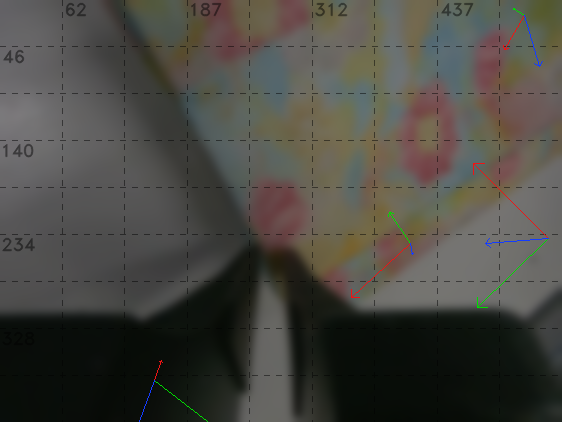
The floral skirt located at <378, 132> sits one hundred fifty-five millimetres from the camera.
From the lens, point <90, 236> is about one hundred thirty-six millimetres away.
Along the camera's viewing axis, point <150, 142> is one hundred thirty-six millimetres out.
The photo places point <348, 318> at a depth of thirty-four millimetres.
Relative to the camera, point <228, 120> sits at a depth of one hundred twenty millimetres.
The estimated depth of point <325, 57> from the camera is one hundred thirty-three millimetres.
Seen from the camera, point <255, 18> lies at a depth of one hundred fourteen millimetres.
